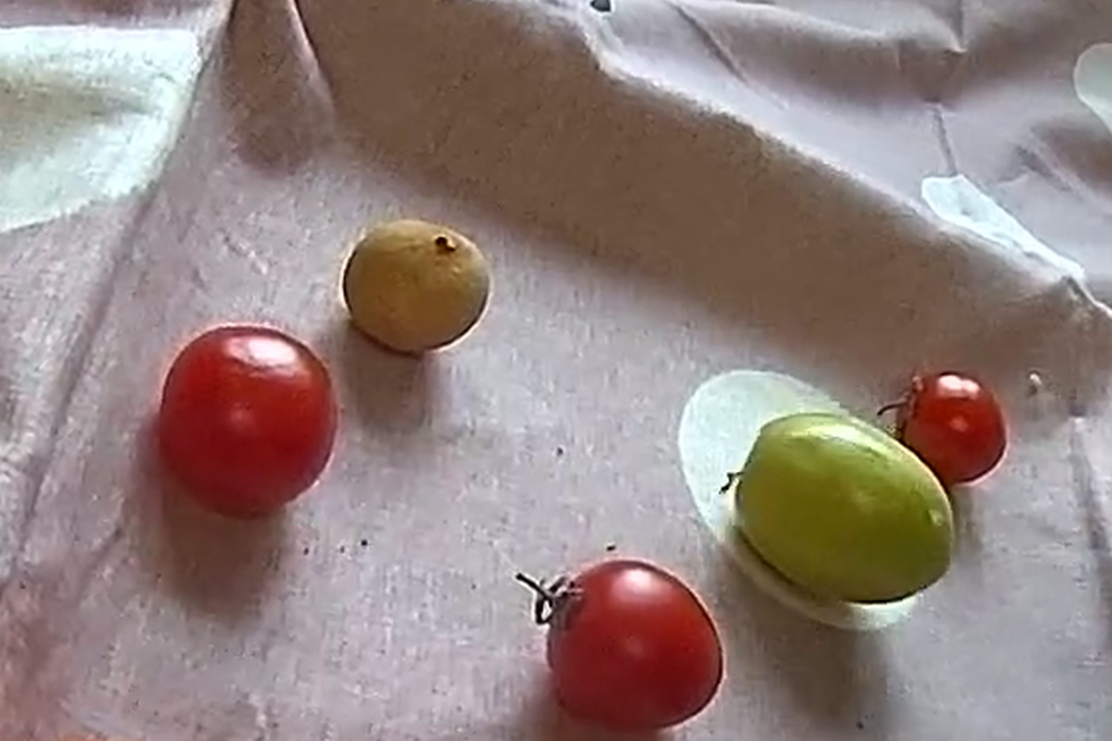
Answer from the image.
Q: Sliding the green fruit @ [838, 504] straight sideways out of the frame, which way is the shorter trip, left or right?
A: right
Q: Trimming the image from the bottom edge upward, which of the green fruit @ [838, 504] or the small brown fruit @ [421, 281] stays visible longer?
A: the small brown fruit
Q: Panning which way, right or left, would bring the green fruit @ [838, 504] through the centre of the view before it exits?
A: right
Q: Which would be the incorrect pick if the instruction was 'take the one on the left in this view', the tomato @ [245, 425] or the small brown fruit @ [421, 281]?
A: the small brown fruit
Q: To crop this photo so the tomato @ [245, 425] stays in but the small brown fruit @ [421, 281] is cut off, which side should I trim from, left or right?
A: right
